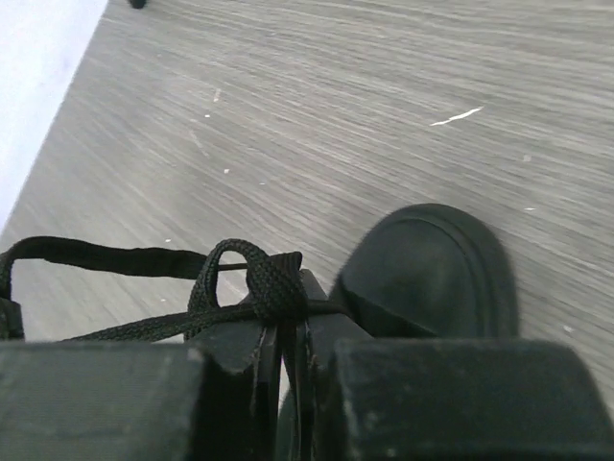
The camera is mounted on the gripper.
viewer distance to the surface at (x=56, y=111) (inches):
18.5
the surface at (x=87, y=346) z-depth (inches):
1.3
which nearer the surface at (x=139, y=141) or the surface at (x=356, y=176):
surface at (x=356, y=176)
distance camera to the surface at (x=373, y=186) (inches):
9.3
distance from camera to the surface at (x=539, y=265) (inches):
7.3
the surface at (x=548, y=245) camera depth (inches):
7.3
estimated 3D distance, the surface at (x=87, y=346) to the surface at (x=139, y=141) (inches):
14.4
